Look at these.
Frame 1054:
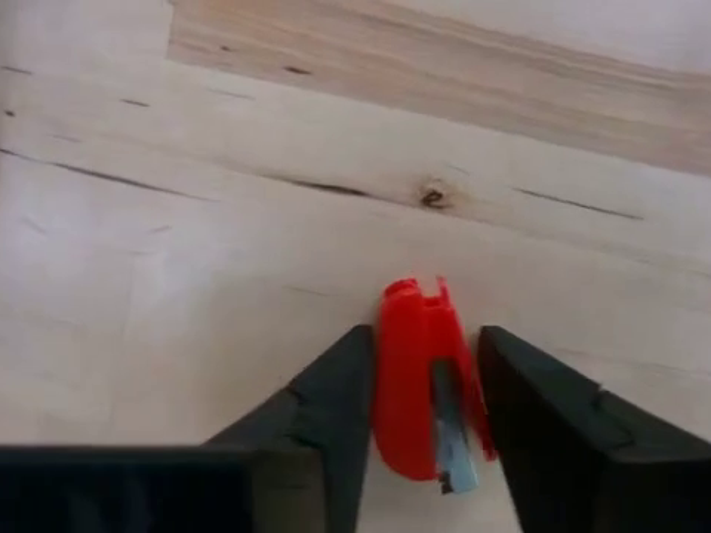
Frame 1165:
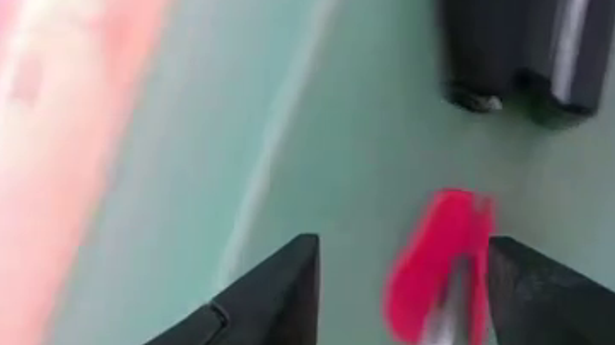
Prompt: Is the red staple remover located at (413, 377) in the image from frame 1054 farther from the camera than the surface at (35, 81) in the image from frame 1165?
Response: no

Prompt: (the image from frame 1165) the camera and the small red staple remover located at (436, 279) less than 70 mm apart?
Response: no

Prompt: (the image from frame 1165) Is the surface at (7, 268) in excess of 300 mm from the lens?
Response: no

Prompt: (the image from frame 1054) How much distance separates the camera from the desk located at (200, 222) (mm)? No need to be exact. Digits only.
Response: 109

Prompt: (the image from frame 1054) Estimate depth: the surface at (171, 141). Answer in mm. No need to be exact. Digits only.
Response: 108

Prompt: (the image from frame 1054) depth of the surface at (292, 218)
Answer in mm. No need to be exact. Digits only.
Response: 107

